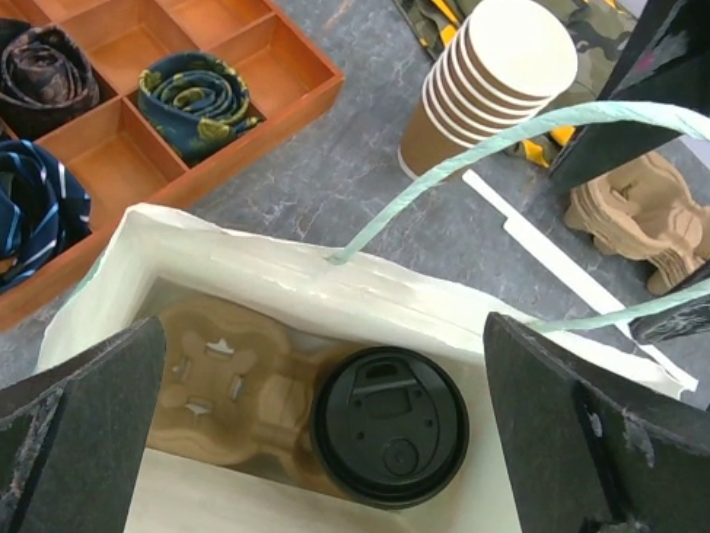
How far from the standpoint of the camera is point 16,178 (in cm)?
36.7

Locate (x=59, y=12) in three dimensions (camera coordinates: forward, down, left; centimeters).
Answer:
(49.4, -22.9, 26.6)

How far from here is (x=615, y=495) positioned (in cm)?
8.4

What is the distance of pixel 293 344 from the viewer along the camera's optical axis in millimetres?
407

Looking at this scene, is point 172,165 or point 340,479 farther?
point 172,165

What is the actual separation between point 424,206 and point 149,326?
435 mm

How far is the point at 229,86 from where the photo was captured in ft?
1.51

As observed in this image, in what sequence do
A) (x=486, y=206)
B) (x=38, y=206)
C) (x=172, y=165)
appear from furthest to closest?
(x=486, y=206) → (x=172, y=165) → (x=38, y=206)

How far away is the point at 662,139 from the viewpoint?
229 mm

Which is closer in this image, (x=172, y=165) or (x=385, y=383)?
(x=385, y=383)

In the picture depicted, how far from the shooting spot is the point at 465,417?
32.3 centimetres

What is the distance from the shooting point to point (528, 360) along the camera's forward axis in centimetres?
11.9

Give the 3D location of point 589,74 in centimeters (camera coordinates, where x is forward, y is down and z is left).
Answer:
(62.3, -20.7, -25.3)

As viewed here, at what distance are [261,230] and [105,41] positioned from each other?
22.0 cm

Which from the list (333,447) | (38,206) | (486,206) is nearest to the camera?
(333,447)

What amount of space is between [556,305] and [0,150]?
0.48 metres

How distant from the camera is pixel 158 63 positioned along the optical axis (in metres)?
0.43

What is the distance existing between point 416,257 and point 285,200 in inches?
5.10

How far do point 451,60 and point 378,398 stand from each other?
261mm

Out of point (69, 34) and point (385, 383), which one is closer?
point (385, 383)

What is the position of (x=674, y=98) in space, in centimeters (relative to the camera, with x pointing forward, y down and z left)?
(21.2, -6.2, -11.7)

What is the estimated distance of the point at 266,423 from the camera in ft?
1.27

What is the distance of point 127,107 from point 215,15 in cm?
16.3
